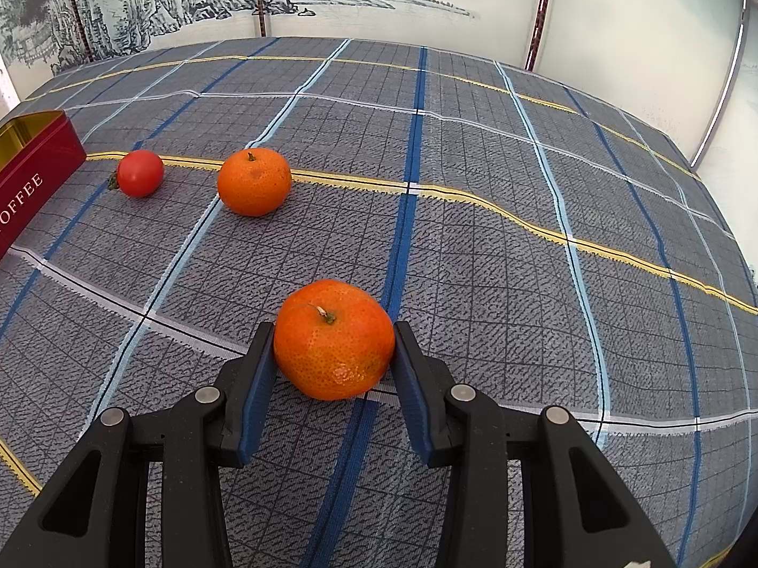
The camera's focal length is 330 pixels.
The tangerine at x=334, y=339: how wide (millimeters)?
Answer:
39 mm
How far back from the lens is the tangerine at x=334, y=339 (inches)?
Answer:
3.7 in
